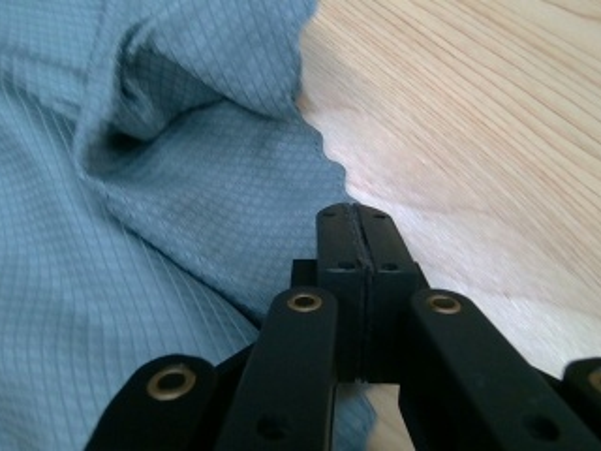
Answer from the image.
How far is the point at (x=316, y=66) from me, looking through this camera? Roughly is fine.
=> Around 139 millimeters
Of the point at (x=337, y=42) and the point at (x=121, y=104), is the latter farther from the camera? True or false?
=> False
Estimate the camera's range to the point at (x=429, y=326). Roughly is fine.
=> Around 65 millimeters
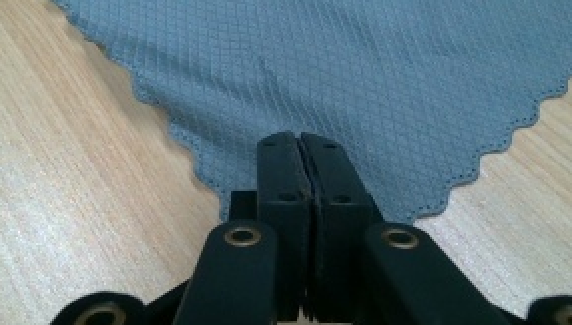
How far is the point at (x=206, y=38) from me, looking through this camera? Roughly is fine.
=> Around 131 millimeters
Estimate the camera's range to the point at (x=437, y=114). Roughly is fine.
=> Around 126 millimeters
